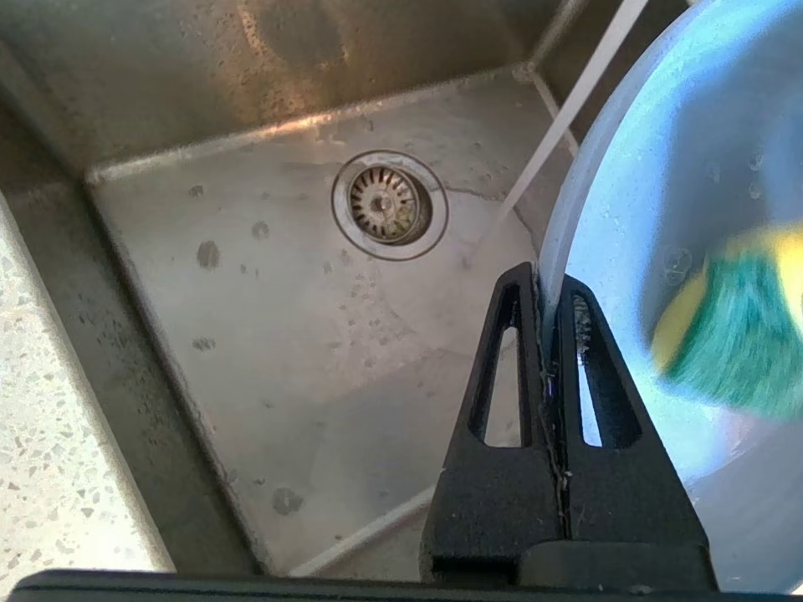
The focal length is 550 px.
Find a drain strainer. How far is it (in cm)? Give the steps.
Location: (388, 197)
Edges: (332, 205), (446, 205)
Apparent span = 446 − 332 = 114 px
True span ≈ 11.4 cm
Depth = focal length × true span / apparent span = 550 × 11.4 / 114 = 55.0 cm
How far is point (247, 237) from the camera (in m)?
0.49
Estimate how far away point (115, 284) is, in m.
0.41
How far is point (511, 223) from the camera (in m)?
0.59
